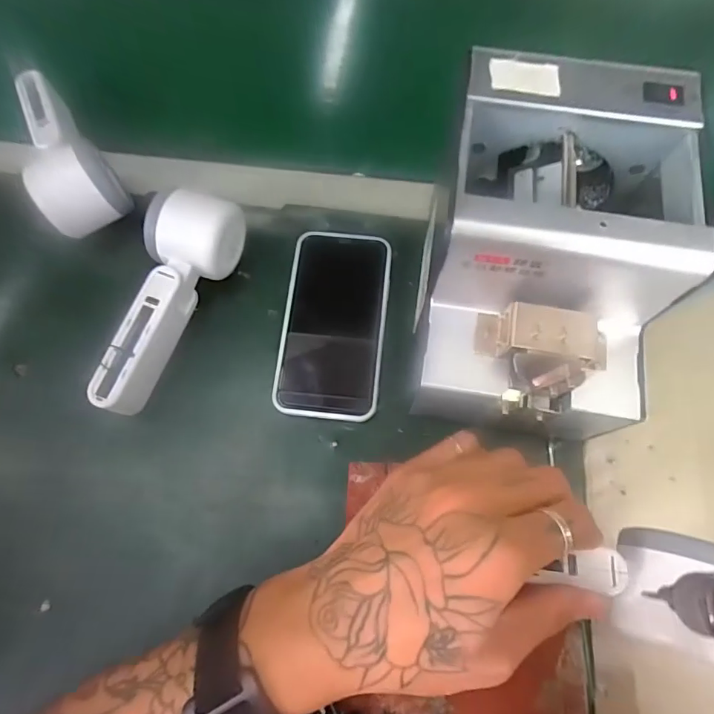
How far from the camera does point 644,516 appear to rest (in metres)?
0.318

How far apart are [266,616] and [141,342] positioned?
19.5 cm

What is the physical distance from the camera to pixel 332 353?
35.2 centimetres

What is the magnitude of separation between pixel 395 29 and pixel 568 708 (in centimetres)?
157.4

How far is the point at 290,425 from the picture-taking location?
0.337m

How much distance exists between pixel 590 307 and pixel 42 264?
15.56 inches

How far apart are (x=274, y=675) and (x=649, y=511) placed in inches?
10.24

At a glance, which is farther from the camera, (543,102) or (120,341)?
(120,341)

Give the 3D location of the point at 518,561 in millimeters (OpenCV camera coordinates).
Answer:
(67, 84, 197)

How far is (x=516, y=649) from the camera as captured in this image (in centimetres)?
21.0

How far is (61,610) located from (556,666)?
299 mm

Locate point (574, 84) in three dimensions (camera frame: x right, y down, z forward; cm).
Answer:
(11.4, -14.3, 25.1)

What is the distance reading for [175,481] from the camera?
0.331 m

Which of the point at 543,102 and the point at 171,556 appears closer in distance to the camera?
the point at 543,102

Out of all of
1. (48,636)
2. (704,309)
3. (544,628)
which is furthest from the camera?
(704,309)

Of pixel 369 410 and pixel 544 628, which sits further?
pixel 369 410

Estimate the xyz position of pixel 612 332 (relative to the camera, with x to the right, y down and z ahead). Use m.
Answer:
(0.148, -0.014, 0.276)

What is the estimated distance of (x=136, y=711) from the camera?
207 mm

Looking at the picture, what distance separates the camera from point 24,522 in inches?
12.45

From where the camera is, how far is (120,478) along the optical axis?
0.330m

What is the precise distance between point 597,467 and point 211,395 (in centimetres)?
27.8

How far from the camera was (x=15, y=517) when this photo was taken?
12.60 inches

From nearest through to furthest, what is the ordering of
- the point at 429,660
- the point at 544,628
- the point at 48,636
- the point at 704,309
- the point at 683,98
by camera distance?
the point at 429,660
the point at 544,628
the point at 683,98
the point at 48,636
the point at 704,309
